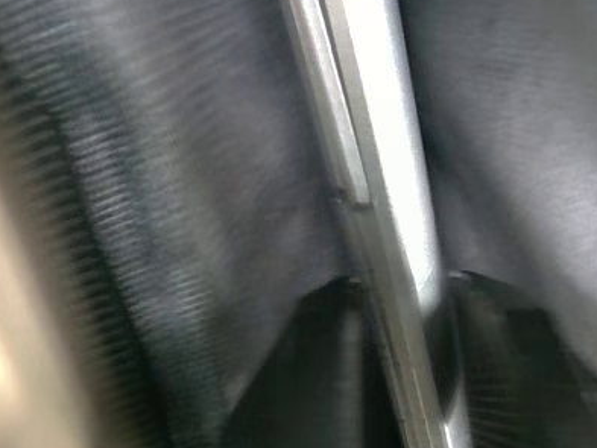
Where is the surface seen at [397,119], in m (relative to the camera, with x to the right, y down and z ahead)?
(0.013, -0.014, 0.081)

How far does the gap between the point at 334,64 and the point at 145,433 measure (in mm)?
57

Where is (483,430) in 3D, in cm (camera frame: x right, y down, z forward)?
(2.3, 2.6, 7.3)

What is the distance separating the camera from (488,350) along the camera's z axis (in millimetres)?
74

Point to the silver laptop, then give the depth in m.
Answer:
(362, 108), 0.076 m

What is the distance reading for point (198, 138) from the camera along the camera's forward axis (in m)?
0.079

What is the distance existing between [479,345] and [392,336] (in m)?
0.015

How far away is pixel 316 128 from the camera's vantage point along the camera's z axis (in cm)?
7.9

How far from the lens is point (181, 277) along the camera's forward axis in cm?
8.2

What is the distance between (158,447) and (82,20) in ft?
0.188

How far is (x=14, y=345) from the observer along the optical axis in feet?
0.252

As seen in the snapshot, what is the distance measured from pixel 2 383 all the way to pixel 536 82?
81 mm

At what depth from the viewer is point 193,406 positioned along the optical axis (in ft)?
0.286

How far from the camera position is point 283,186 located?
3.37 inches

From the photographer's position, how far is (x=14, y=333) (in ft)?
0.251
